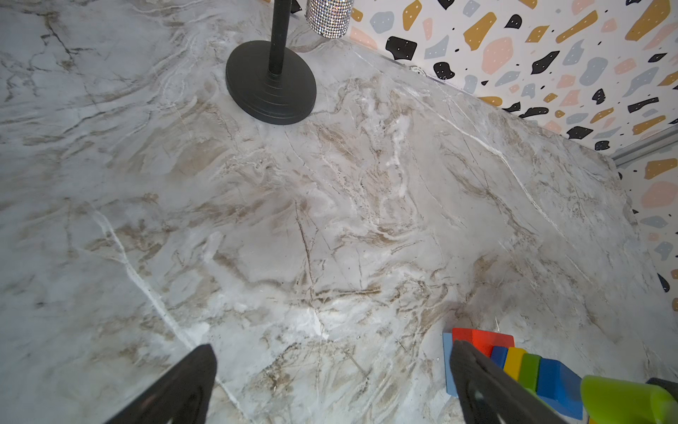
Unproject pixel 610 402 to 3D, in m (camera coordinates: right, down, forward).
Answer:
(0.186, 0.113, 0.161)

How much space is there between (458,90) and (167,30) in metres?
0.478

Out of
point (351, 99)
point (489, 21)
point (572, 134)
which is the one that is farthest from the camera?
point (572, 134)

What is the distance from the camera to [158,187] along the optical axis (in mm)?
235

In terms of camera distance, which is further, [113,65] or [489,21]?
[489,21]

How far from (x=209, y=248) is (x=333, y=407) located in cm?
18.6

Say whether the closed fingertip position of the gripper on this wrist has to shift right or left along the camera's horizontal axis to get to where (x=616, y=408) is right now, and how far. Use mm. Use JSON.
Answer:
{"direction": "right", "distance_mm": 187}

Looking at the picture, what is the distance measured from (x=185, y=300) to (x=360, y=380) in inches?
7.23

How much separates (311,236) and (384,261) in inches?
3.73

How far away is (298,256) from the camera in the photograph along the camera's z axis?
0.856ft

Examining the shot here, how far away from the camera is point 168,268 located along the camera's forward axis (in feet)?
0.714

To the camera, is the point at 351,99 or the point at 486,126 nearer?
the point at 351,99

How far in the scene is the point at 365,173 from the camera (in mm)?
326

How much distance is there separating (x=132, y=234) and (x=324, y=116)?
0.830 feet

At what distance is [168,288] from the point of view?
8.39 inches

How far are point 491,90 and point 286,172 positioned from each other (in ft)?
1.600

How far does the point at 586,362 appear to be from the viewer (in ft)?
1.176

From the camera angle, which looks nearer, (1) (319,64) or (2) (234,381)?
(2) (234,381)

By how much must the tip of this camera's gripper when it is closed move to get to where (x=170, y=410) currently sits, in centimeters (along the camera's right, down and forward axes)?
(-4.8, 0.1, -2.4)

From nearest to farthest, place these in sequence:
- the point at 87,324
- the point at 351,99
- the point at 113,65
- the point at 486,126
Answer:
the point at 87,324 < the point at 113,65 < the point at 351,99 < the point at 486,126

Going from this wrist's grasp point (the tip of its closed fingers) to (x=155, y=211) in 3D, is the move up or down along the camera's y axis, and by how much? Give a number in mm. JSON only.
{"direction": "up", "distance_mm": 60}

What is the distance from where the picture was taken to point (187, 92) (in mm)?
275

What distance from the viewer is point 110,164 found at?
227 millimetres

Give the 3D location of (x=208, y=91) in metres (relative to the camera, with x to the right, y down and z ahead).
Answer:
(-0.151, -0.146, 0.285)

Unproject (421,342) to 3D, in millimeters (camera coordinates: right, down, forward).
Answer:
(101, 131, 279)

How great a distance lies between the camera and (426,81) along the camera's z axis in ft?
1.440

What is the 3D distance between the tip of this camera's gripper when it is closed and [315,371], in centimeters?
16.3
